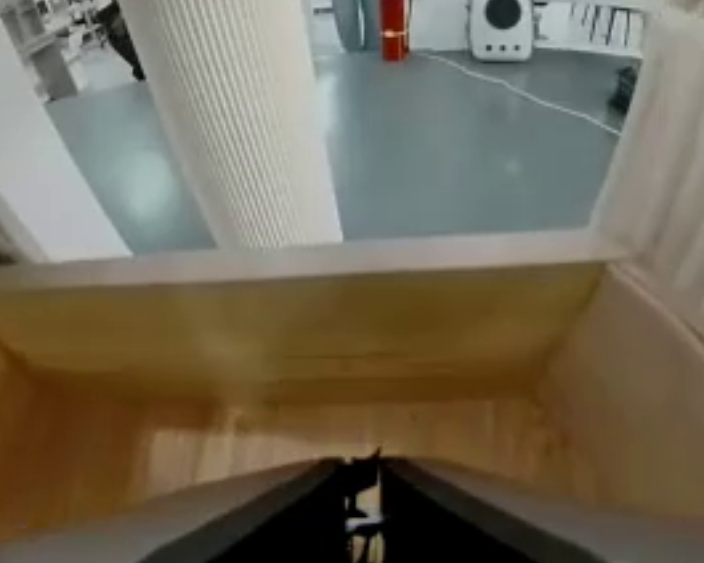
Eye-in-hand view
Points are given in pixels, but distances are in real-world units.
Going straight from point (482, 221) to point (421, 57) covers 1.36 metres.
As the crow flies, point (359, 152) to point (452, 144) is 0.33 metres.
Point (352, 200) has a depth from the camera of 1.18 metres.
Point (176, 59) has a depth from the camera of 0.51 metres.
